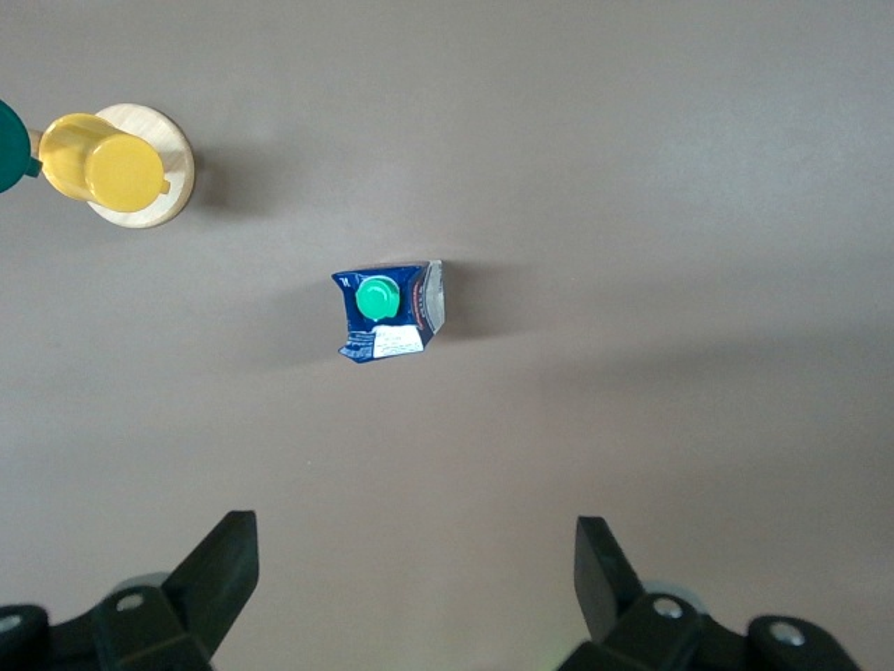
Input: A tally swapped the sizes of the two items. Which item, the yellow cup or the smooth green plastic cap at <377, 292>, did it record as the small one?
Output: the yellow cup
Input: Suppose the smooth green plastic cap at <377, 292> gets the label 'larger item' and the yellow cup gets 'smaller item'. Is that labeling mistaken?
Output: yes
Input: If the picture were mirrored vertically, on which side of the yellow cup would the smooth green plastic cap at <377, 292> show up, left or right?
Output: right
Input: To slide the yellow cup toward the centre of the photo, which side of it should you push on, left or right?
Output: left
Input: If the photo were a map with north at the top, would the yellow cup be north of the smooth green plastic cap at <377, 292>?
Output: yes
